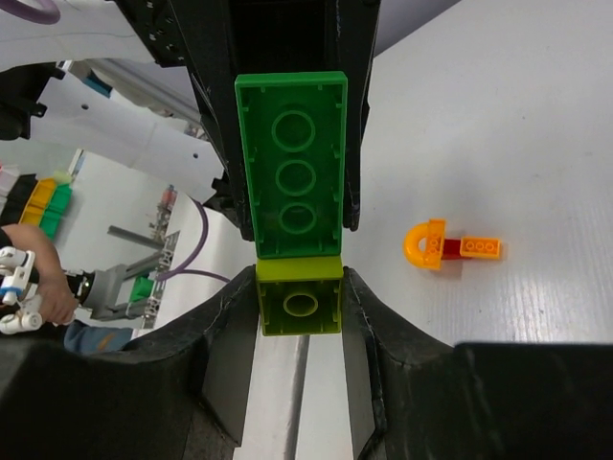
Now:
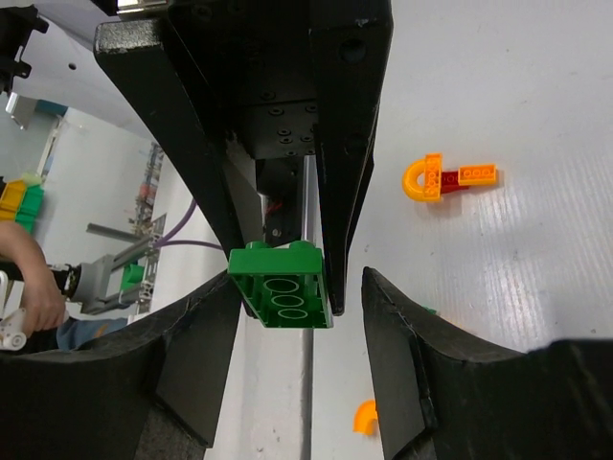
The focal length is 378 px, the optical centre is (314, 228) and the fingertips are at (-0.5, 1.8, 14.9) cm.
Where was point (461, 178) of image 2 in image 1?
[463, 249]
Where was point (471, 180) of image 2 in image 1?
[474, 253]
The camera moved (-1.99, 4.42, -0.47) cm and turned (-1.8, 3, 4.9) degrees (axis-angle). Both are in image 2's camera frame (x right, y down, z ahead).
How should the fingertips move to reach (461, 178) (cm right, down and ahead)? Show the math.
Match in image 1: (463, 249)
Lens distortion: small
With the camera's turn undone = (463, 249) rotated by (1.8, -3, -4.9) degrees = (441, 225)
Shift in y = 225 − 178 = 47 px
Pixels from centre = 225 − 228 = -3 px
Depth = (focal length × move down − pixels from centre × move ahead) ÷ shift = (378 × 4.42 − (-3) × (-0.47)) ÷ 47 = (1670.76 − 1.41) ÷ 47 = 1669.35 ÷ 47 = 35.5 cm
Right of the camera = (x − centre x) × depth ÷ focal length = (461 − 314) × 35.5 ÷ 378 = 13.8 cm
Down from the camera = (y − centre y) × depth ÷ focal length = (178 − 228) × 35.5 ÷ 378 = -4.7 cm
Offset = (right, down, depth) − fingertips = (13.8, -4.7, 35.5) − (-0.5, 1.8, 14.9) = (14.3, -6.5, 20.6) cm
If I closed now, would that point be between the fingertips? no
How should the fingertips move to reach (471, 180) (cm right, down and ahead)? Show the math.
Match in image 1: (474, 253)
Lens distortion: small
With the camera's turn undone = (474, 253) rotated by (1.8, -3, -4.9) degrees = (452, 228)
Shift in y = 228 − 180 = 48 px
Pixels from centre = 228 − 228 = 0 px
Depth = (focal length × move down − pixels from centre × move ahead) ÷ shift = (378 × 4.42 − 0 × (-0.47)) ÷ 48 = (1670.76 − 0) ÷ 48 = 1670.76 ÷ 48 = 34.8 cm
Right of the camera = (x − centre x) × depth ÷ focal length = (471 − 314) × 34.8 ÷ 378 = 14.5 cm
Down from the camera = (y − centre y) × depth ÷ focal length = (180 − 228) × 34.8 ÷ 378 = -4.4 cm
Offset = (right, down, depth) − fingertips = (14.5, -4.4, 34.8) − (-0.5, 1.8, 14.9) = (15.0, -6.2, 19.9) cm
If I closed now, would that point be between the fingertips? no
